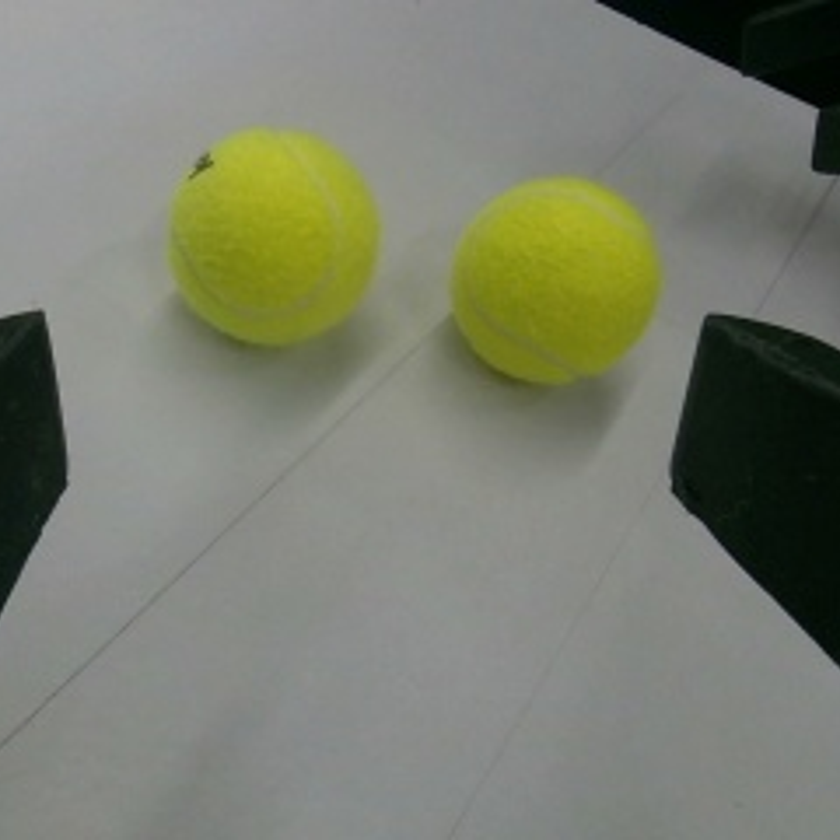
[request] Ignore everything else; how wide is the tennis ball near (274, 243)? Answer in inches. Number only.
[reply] 2.4
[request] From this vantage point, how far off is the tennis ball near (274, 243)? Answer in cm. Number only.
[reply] 21.1
